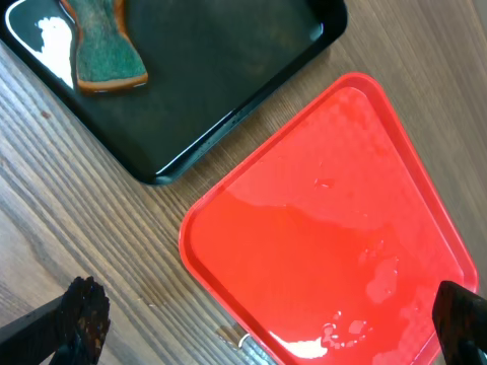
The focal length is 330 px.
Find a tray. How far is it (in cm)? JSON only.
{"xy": [323, 248], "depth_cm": 38.9}
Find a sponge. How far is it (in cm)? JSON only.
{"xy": [111, 69], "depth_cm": 25.4}
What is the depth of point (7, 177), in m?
0.26
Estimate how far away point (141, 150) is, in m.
0.29
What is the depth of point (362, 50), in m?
0.40
